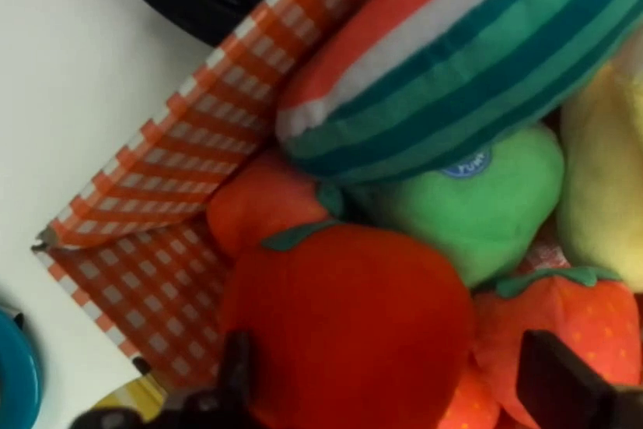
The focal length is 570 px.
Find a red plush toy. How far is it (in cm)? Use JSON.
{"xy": [347, 300], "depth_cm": 14.6}
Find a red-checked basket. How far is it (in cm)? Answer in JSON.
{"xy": [127, 254], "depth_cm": 18.8}
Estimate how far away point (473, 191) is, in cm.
17.3
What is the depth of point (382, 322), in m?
0.145
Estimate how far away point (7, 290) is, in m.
0.298
